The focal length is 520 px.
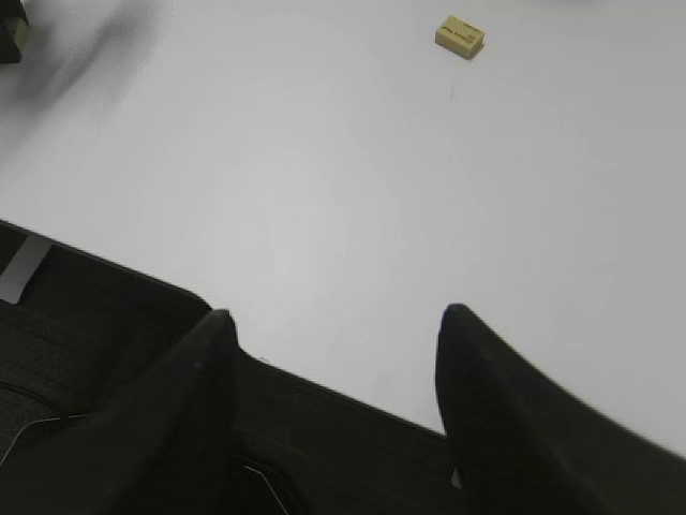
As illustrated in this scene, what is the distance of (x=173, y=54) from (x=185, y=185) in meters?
0.12

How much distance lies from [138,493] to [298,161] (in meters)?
0.32

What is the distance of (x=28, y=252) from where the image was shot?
3.579ft

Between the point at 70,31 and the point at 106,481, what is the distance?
1.489 feet

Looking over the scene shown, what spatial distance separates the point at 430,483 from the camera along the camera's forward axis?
0.93 metres

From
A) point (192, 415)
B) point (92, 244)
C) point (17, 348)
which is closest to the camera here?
point (192, 415)

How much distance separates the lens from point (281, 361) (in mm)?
312

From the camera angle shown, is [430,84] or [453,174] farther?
[430,84]

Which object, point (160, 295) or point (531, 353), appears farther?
point (160, 295)

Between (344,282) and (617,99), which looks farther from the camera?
(617,99)

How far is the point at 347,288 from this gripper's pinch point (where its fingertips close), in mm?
208

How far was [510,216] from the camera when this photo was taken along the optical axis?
1.132ft

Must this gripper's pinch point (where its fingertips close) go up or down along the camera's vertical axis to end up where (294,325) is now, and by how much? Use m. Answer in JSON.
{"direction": "down", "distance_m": 0.028}

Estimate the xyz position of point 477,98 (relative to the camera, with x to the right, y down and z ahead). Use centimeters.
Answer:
(9.6, -10.2, 38.5)

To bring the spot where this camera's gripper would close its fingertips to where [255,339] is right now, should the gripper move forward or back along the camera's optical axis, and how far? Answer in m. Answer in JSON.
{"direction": "forward", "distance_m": 0.197}

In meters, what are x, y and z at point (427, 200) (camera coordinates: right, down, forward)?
(0.055, -0.025, 0.352)

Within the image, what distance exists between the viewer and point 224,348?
10.6 centimetres

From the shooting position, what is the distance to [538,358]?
1.008ft

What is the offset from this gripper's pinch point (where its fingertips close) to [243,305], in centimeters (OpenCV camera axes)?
(-6.2, 1.6, 20.6)

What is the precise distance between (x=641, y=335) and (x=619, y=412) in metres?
0.05

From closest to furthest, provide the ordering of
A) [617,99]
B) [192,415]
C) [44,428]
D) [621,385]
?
[192,415]
[621,385]
[617,99]
[44,428]

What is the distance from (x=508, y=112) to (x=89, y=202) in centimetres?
29.9

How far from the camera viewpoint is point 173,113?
0.39m

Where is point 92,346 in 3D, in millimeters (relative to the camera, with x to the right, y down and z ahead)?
(-485, 208, 1017)

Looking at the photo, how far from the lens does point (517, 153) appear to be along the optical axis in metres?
0.36

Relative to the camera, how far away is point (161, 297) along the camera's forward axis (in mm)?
1053

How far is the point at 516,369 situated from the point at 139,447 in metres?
0.06
